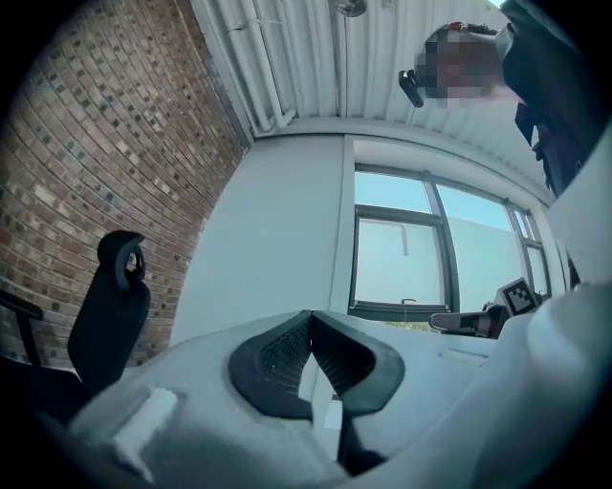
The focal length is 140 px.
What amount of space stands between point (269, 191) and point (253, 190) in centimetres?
14.2

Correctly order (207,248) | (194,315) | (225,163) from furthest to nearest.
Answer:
(225,163), (207,248), (194,315)

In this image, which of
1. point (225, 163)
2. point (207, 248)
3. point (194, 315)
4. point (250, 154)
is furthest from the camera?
point (250, 154)

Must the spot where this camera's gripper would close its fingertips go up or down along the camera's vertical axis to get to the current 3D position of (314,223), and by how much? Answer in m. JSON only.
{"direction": "up", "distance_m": 0.160}

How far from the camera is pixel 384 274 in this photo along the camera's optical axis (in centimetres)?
102.6

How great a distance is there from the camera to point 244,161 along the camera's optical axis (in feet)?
4.259

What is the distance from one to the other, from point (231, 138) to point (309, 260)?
131.4 cm

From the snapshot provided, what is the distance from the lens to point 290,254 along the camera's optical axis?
0.844 meters

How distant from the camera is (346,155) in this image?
1129mm

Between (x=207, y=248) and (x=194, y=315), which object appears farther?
(x=207, y=248)

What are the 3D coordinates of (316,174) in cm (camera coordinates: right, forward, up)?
(7.3, 109.4, 52.4)

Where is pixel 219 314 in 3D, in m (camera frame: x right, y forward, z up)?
(-0.533, 0.735, -0.454)

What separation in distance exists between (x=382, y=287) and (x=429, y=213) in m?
0.915

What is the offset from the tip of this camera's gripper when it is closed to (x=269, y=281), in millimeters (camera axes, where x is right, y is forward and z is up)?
(-229, 684, -185)

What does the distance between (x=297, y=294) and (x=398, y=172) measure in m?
1.664

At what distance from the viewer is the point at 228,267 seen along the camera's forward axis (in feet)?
2.795

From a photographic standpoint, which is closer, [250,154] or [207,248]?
[207,248]

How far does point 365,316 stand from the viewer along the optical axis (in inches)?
34.86

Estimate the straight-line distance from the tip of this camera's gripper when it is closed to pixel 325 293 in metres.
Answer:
0.669

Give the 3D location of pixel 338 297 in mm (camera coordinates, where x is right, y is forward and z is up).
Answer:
(154, 699, -296)

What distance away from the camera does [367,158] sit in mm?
1386

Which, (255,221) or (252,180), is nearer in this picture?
(255,221)

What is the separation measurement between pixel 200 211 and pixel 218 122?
2.507 ft

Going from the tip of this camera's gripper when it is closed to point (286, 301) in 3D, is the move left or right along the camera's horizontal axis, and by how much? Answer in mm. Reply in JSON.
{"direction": "left", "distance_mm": 123}

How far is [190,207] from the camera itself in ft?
2.777

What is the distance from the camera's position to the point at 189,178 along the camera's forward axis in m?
0.789

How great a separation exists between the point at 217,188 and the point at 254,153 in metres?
0.589
